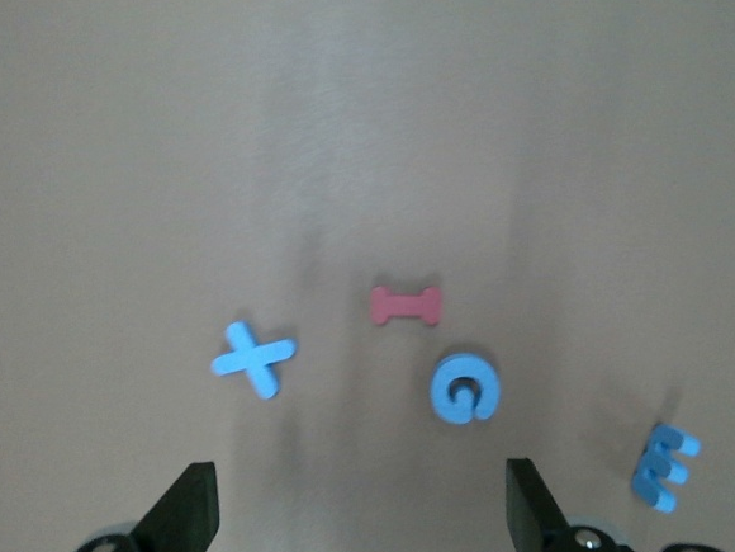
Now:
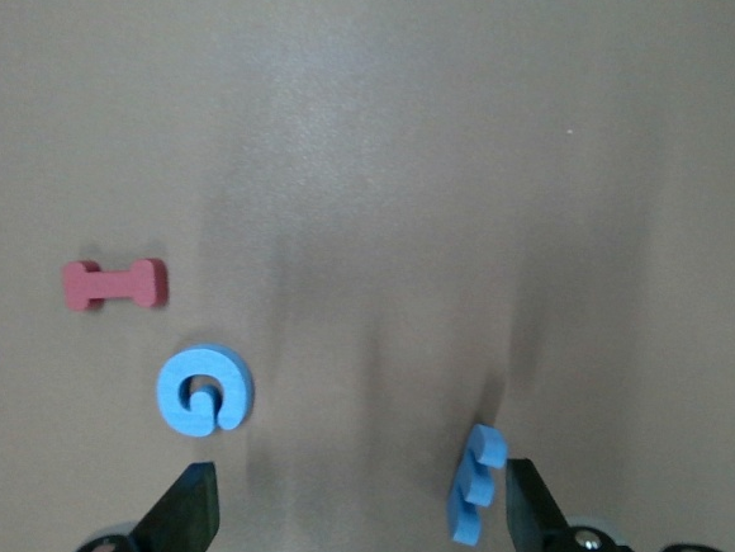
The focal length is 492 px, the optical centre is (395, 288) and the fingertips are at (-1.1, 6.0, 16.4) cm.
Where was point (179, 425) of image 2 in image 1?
[445, 414]
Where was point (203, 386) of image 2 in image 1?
[467, 385]
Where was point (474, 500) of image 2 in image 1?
[675, 479]
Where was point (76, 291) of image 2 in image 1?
[381, 309]
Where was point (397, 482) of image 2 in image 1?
[596, 466]
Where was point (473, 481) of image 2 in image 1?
[673, 466]
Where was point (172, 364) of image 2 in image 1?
[445, 368]
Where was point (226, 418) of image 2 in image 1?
[482, 410]
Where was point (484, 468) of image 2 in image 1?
[677, 457]
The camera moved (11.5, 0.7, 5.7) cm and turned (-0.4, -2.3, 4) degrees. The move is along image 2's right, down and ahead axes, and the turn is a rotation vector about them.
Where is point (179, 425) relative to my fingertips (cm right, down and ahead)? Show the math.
Match in image 1: (445, 414)
Lens distortion: small
Without the rotation = (445, 414) rotated by (0.4, 2.3, -4) degrees = (474, 407)
Disparity in x = 474 - 179 = 295 px
Pixels from centre = 474 - 395 = 79 px
Depth = (focal length · move right - pixels from centre · move ahead) / disparity = (492 · 11.5 - 79 · 5.7) / 295 = (5658 - 450.3) / 295 = 5207.7 / 295 = 17.7 cm
Right of the camera = (x - centre x) · depth / focal length = (179 - 395) · 17.7 / 492 = -7.8 cm
Down from the camera = (y - centre y) · depth / focal length = (425 - 288) · 17.7 / 492 = 4.9 cm
From the fingertips = (right, down, depth) - fingertips = (-7.8, 4.9, 17.7) - (-1.1, 6.0, 16.4) = (-6.7, -1.1, 1.3) cm
Would closing now pinch that exact spot? no
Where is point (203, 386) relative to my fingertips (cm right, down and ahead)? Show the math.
Match in image 1: (467, 385)
Lens distortion: small
Without the rotation = (467, 385) rotated by (0.4, 2.3, -4) degrees = (494, 376)
Disparity in x = 494 - 203 = 291 px
Pixels from centre = 494 - 395 = 99 px
Depth = (focal length · move right - pixels from centre · move ahead) / disparity = (492 · 11.5 - 99 · 5.7) / 291 = (5658 - 564.3) / 291 = 5093.7 / 291 = 17.5 cm
Right of the camera = (x - centre x) · depth / focal length = (203 - 395) · 17.5 / 492 = -6.8 cm
Down from the camera = (y - centre y) · depth / focal length = (386 - 288) · 17.5 / 492 = 3.5 cm
From the fingertips = (right, down, depth) - fingertips = (-6.8, 3.5, 17.5) - (-1.1, 6.0, 16.4) = (-5.7, -2.5, 1.1) cm
Would closing now pinch that exact spot? no
